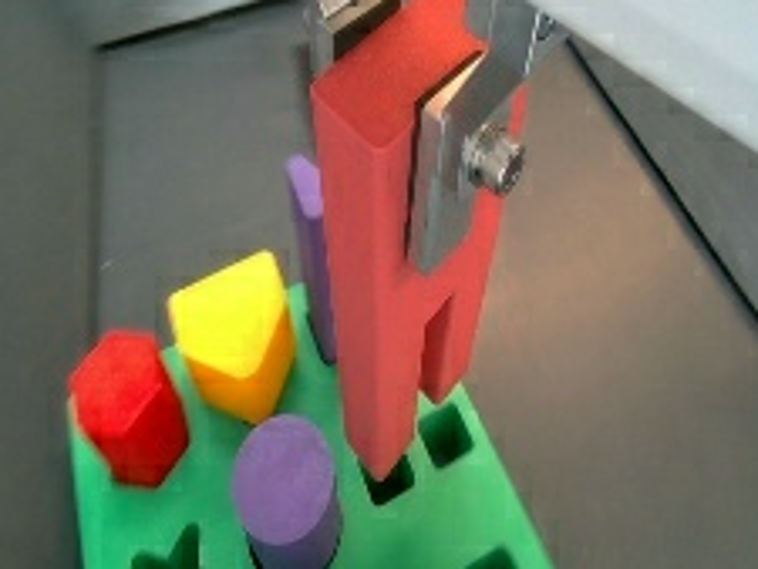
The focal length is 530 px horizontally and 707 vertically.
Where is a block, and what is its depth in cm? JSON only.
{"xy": [230, 328], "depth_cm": 29.3}
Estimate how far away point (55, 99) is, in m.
0.494
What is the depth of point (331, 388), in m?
0.331
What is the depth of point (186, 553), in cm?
30.6
